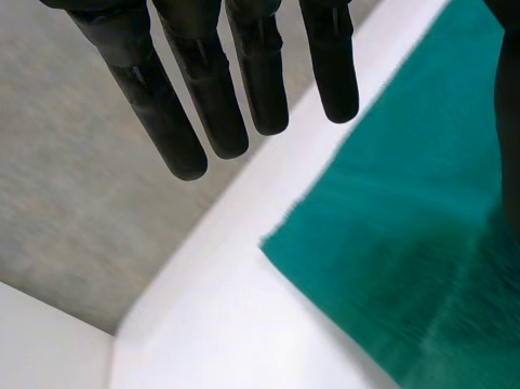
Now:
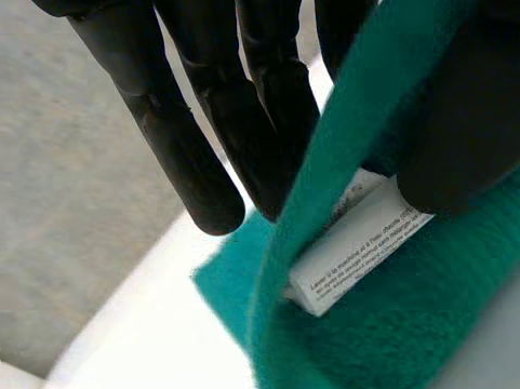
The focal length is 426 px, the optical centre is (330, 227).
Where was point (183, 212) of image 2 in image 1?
[233, 182]
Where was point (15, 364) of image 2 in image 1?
[87, 321]
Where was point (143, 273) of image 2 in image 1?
[200, 241]
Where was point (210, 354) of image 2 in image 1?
[286, 317]
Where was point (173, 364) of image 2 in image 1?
[248, 325]
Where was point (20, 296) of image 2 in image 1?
[89, 260]
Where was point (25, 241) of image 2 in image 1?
[92, 210]
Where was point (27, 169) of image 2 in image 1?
[92, 142]
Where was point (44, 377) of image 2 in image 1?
[113, 334]
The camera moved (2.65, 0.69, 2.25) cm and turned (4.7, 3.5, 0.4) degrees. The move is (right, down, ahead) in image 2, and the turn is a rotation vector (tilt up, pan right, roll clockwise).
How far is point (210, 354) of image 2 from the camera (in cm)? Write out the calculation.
Same point in image 1: (286, 317)
Lens distortion: small
Without the rotation = (286, 317) rotated by (-4.7, -3.5, -0.4) degrees = (259, 356)
Shift in x = 259 - 210 = 49 px
Pixels from centre = 259 - 330 = -71 px
Depth = (focal length * move right - pixels from centre * move ahead) / shift = (426 * 2.65 - (-71) * 2.25) / 49 = (1128.9 - (-159.75)) / 49 = 1288.65 / 49 = 26.3 cm
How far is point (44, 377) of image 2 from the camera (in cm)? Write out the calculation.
Same point in image 1: (113, 334)
Lens distortion: small
Without the rotation = (113, 334) rotated by (-4.7, -3.5, -0.4) degrees = (74, 378)
Shift in x = 74 - 44 = 30 px
Pixels from centre = 74 - 330 = -256 px
Depth = (focal length * move right - pixels from centre * move ahead) / shift = (426 * 2.65 - (-256) * 2.25) / 30 = (1128.9 - (-576)) / 30 = 1704.9 / 30 = 56.8 cm
